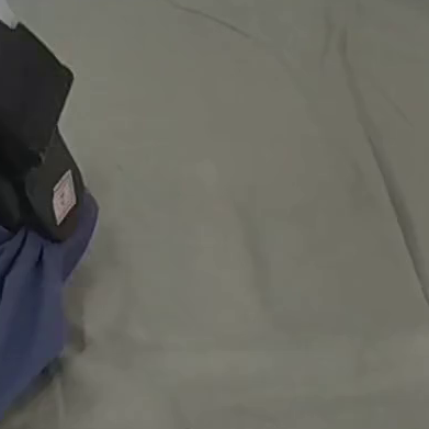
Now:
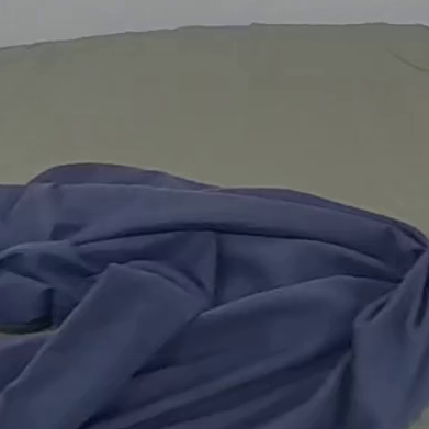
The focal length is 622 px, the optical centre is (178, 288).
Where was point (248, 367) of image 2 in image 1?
out of view
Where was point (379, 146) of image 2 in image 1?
[111, 91]
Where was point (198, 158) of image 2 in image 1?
out of view
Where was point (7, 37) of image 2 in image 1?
out of view
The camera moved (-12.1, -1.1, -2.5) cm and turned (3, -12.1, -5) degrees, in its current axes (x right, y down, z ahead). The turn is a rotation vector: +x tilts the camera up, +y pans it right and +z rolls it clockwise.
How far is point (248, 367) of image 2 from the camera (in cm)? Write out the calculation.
Same point in image 1: out of view, so can't triangulate
Depth by eye ≈ 29.6 cm
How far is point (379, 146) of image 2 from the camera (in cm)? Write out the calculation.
Same point in image 1: (111, 91)
Lens distortion: too large to triangulate
Depth by eye ≈ 55.6 cm
